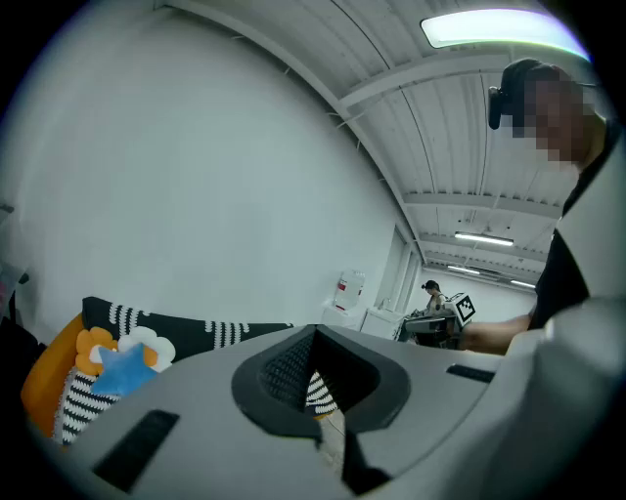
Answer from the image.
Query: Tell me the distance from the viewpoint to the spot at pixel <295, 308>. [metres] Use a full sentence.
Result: The spot at pixel <295, 308> lies at roughly 1.255 m from the camera.
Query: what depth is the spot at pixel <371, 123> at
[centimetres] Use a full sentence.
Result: Along the camera's viewing axis, the spot at pixel <371, 123> is 135.9 cm out.
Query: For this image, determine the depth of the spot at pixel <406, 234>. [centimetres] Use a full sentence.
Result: The distance between the lens and the spot at pixel <406, 234> is 335.1 cm.
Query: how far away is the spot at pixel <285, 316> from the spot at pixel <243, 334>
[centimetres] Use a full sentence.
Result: The spot at pixel <285, 316> lies at a distance from the spot at pixel <243, 334> of about 39.7 cm.
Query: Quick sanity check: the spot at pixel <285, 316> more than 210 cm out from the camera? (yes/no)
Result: No
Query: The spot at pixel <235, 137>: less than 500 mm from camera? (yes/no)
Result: No
